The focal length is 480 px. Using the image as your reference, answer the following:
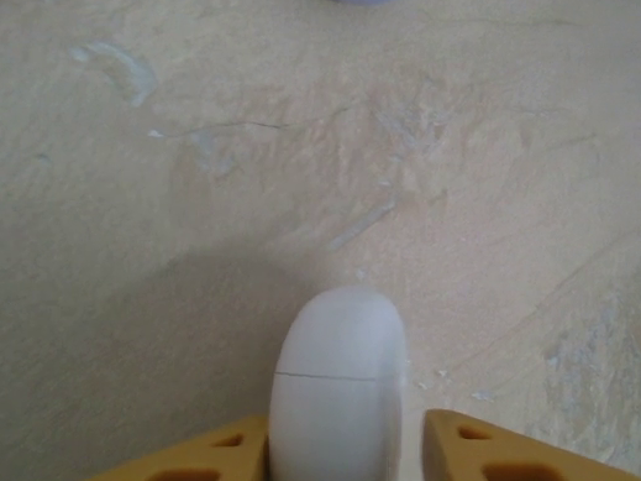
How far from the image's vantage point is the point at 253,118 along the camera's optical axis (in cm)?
11.0

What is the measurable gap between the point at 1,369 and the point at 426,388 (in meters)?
0.102

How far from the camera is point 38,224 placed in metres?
0.087

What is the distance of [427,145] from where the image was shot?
0.457 feet

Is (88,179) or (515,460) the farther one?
(88,179)

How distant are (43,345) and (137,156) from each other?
0.128 feet

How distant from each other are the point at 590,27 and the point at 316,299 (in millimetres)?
176

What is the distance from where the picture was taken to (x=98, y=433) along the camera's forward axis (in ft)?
0.298

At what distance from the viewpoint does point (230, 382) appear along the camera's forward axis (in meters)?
0.105

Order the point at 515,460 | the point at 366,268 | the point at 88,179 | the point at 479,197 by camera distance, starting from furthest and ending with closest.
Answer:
1. the point at 479,197
2. the point at 366,268
3. the point at 88,179
4. the point at 515,460

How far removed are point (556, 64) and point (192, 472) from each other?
180 millimetres

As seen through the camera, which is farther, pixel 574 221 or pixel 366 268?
pixel 574 221

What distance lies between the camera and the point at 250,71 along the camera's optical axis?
11.0 centimetres

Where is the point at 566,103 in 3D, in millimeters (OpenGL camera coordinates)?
(93, 52, -179)

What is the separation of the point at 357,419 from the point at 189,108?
0.231ft

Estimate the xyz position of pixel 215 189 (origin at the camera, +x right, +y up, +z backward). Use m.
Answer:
(-0.022, 0.011, -0.105)

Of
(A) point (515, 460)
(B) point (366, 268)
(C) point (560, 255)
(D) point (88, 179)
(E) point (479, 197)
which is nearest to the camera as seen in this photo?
(A) point (515, 460)

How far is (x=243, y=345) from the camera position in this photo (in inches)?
4.22

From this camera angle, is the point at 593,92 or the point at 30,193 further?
the point at 593,92

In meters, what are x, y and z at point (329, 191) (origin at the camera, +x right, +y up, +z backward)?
(0.002, 0.012, -0.121)

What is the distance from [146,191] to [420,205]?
0.245 ft

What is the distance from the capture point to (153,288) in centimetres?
9.7

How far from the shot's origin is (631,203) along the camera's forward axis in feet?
0.676
